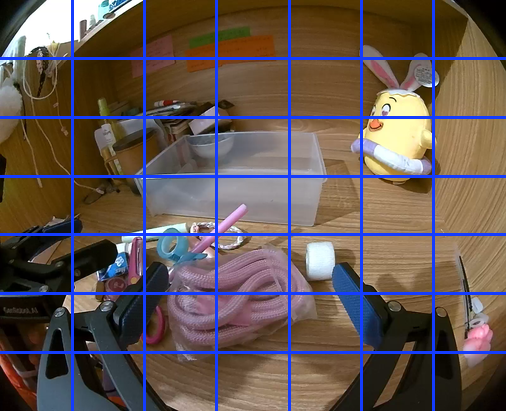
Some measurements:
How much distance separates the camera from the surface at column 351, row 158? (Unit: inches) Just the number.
15.1

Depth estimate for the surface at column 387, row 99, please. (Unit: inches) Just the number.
9.1

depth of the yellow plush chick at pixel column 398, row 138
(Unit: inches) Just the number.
8.9

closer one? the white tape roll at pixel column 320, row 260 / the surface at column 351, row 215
white tape roll at pixel column 320, row 260

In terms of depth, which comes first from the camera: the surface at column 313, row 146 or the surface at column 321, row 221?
surface at column 321, row 221

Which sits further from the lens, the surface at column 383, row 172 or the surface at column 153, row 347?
surface at column 383, row 172

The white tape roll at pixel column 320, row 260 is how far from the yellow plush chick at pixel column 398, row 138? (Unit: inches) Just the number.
9.5

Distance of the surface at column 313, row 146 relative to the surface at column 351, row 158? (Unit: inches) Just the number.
5.9

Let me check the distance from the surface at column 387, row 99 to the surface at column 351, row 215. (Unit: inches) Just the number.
8.6

